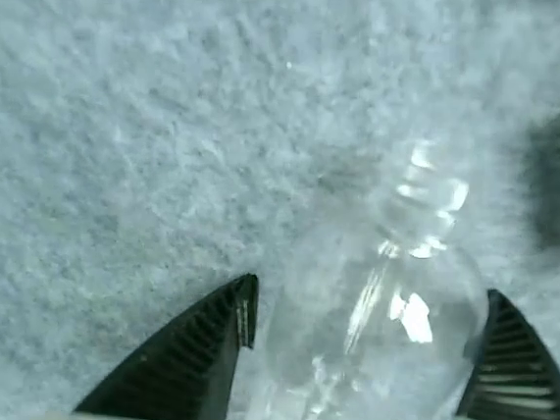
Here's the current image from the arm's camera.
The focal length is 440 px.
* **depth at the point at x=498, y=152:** 9.4 centimeters.
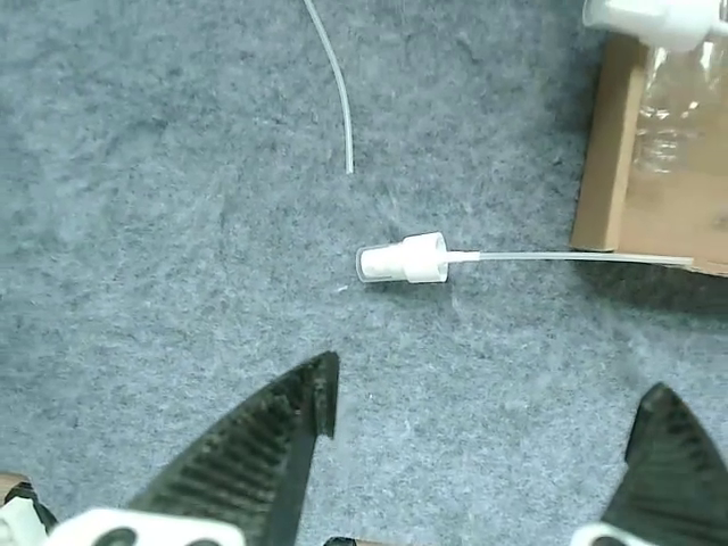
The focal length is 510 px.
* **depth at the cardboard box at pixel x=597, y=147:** 23.8 centimeters.
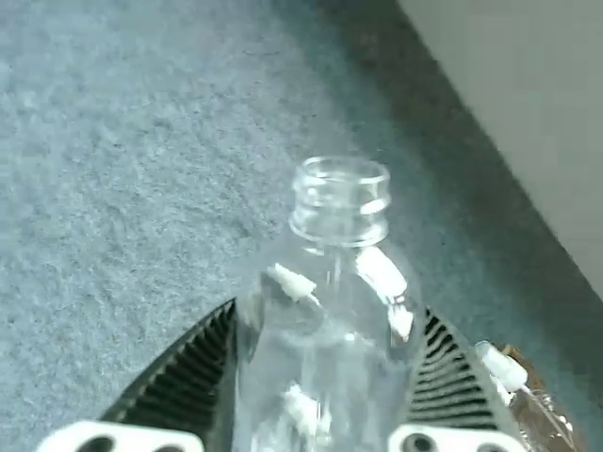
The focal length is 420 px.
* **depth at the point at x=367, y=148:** 42.2 centimeters.
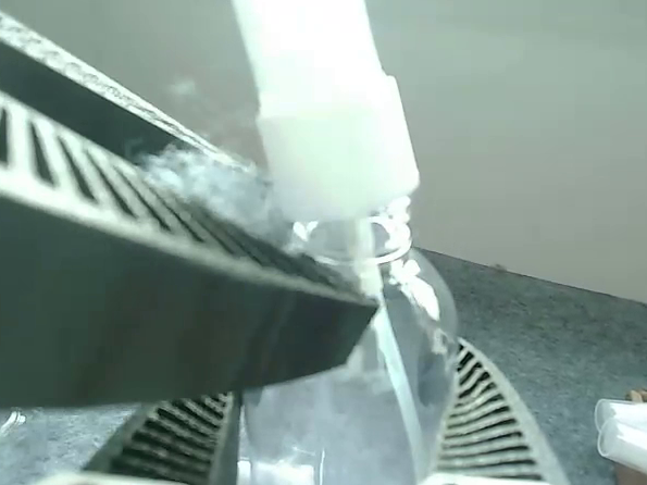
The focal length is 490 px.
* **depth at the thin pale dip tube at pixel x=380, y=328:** 9.1 centimeters.
